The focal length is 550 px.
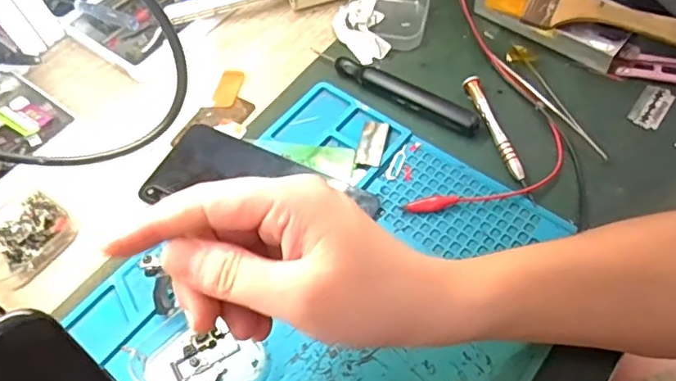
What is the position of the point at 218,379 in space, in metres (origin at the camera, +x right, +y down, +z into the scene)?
(-0.069, 0.111, 0.330)

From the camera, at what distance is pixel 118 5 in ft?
1.710

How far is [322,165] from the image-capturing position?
0.401 m

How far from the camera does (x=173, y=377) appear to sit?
332mm

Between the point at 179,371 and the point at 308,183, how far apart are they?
16.4 cm

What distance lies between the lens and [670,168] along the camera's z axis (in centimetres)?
36.9

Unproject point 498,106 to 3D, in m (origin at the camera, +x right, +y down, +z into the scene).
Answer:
(0.125, -0.065, 0.421)

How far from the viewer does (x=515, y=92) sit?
42.2 centimetres

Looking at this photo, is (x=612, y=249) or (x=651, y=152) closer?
(x=612, y=249)

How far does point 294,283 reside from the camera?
0.224 m

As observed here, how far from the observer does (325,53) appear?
0.460 metres

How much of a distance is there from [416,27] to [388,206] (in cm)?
17.4

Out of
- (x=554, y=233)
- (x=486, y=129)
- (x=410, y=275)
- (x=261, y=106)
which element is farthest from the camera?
(x=261, y=106)

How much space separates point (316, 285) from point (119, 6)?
0.403m

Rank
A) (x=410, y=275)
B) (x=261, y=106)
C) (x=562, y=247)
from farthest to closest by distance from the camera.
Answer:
(x=261, y=106), (x=562, y=247), (x=410, y=275)

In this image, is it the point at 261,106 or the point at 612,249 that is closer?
the point at 612,249

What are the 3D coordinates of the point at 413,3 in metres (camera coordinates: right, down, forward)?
(0.067, -0.161, 0.481)

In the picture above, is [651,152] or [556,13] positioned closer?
[651,152]

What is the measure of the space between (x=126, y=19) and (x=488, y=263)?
15.18 inches

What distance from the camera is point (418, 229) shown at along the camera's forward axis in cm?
36.8

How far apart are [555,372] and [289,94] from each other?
11.02 inches

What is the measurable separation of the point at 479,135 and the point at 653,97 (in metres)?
0.140

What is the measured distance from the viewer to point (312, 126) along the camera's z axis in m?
0.422
